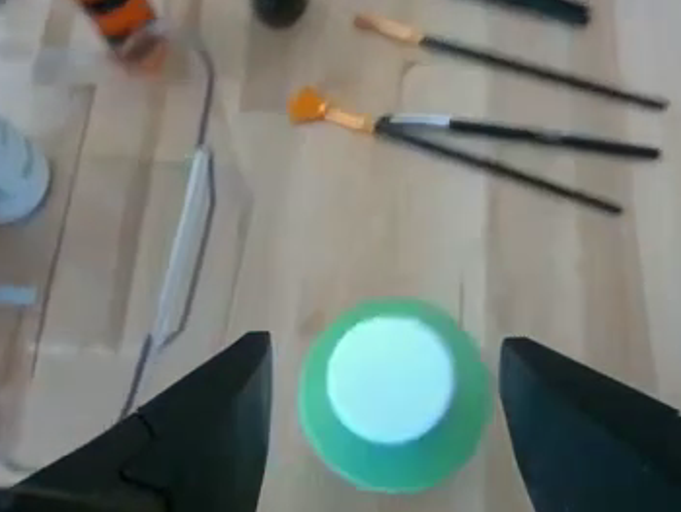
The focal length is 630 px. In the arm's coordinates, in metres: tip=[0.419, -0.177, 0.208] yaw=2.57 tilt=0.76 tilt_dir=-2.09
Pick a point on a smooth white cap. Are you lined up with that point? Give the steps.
Smooth white cap: at (392, 365)
Where the gripper would land, going straight down: (385, 391)
Gap right in the image ≈ 0.001 m
Gap up in the image ≈ 0.006 m
Image right, in the arm's axes = (cos(yaw), sin(yaw)) = (cos(2.57), sin(2.57)) = (-0.841, 0.541)
Image up, in the arm's axes = (-sin(yaw), cos(yaw)) = (-0.541, -0.841)
Move = gap right × image right + gap up × image up = 0.001 × (-0.841, 0.541) + 0.006 × (-0.541, -0.841) = (-0.004, -0.005) m
New position = tip + move = (0.419, -0.177) + (-0.004, -0.005) = (0.415, -0.182) m
Distance to move = √((-0.004)² + (-0.005)²) = 0.006 m
Lined up (within 0.02 m)? 0.006 < 0.02, so yes
